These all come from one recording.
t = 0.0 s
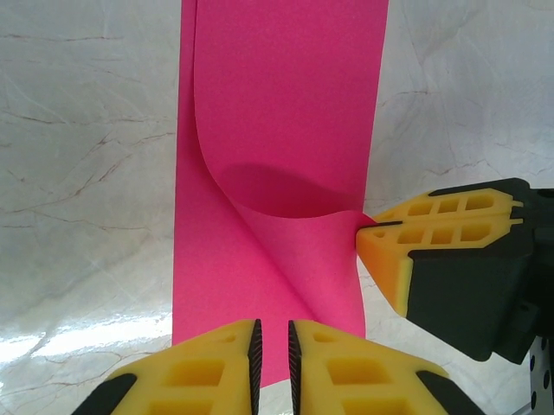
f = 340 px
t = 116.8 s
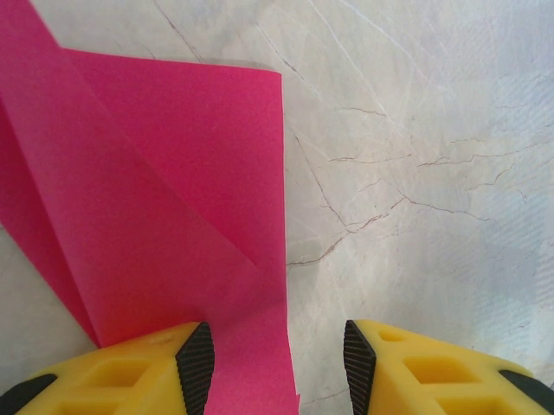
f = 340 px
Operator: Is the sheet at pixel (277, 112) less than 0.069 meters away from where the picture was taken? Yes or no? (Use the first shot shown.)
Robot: No
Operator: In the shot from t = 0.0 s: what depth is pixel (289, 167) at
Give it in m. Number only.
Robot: 0.153
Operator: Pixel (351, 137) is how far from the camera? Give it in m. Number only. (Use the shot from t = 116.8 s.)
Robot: 0.118
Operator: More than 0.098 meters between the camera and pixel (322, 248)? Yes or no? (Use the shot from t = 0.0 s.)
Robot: Yes
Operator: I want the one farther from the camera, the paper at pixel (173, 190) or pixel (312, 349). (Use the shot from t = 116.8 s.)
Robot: pixel (312, 349)
